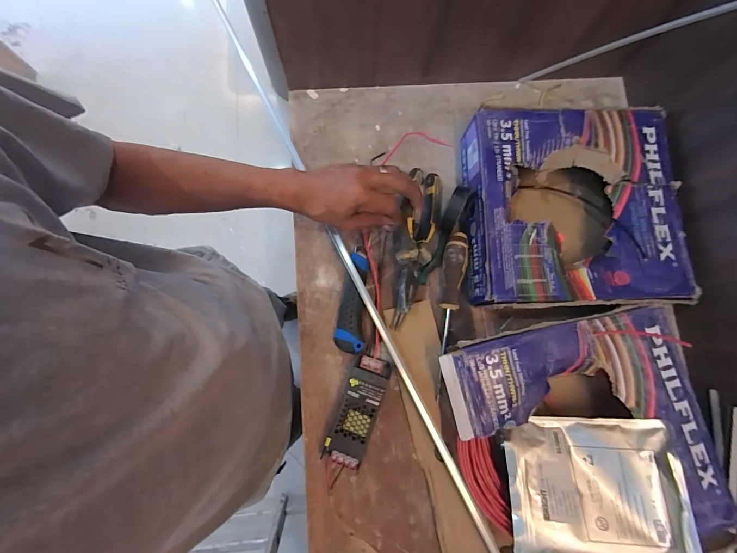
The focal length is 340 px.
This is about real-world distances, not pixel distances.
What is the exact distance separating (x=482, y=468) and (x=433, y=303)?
8.46 inches

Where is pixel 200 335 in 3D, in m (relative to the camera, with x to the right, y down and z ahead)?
(-0.172, 0.060, 0.348)

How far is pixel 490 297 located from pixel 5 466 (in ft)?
1.368

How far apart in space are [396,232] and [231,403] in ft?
1.019

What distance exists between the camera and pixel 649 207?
45.2 centimetres

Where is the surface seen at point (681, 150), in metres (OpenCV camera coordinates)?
(0.436, -0.175, 0.473)

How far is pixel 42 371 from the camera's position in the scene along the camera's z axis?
0.602 ft

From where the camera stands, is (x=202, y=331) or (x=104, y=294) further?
(x=202, y=331)

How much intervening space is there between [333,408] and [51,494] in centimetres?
31.3

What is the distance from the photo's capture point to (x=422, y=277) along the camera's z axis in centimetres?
47.5

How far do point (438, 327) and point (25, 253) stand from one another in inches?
16.42

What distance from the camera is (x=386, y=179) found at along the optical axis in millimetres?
404

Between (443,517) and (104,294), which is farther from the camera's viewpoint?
(443,517)

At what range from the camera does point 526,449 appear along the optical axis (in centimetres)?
41.0

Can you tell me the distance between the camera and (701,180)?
0.439m

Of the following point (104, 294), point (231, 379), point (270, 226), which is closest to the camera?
point (104, 294)

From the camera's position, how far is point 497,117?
0.456 meters

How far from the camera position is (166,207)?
1.367 ft

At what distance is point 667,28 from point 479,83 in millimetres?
236

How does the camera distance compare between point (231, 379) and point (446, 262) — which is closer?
point (231, 379)

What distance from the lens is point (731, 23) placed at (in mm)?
428

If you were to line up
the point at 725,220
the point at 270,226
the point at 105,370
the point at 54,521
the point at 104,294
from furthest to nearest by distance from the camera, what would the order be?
the point at 270,226 → the point at 725,220 → the point at 104,294 → the point at 105,370 → the point at 54,521

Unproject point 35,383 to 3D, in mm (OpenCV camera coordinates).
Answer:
(-175, 56, 179)
